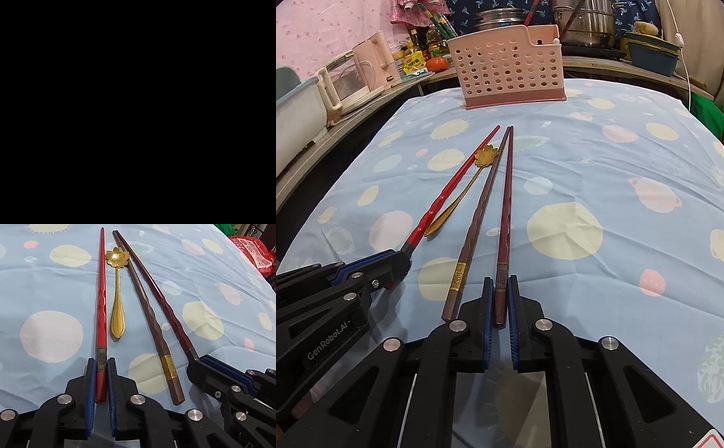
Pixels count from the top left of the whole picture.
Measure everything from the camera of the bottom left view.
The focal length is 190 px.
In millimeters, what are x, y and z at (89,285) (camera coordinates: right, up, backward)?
(-46, 49, -169)

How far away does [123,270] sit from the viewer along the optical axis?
198 millimetres

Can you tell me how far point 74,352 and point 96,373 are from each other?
0.024 metres

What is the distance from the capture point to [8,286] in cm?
13.6

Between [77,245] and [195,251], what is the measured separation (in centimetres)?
20.1

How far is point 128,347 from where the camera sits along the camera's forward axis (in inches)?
5.76

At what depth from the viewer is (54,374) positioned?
0.377 feet

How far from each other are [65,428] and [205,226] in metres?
0.524

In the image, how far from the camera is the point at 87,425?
6.9 centimetres

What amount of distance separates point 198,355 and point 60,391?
0.394 ft

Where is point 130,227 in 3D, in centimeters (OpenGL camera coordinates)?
(-0.5, 17.6, -26.7)

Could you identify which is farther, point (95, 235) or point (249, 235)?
point (249, 235)

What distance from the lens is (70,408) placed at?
0.075 meters

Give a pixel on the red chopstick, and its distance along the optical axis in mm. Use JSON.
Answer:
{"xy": [101, 288], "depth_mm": 168}

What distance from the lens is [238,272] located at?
0.307m

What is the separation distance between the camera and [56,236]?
0.655 feet

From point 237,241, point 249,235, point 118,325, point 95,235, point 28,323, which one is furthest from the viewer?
point 249,235

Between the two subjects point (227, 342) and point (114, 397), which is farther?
point (227, 342)
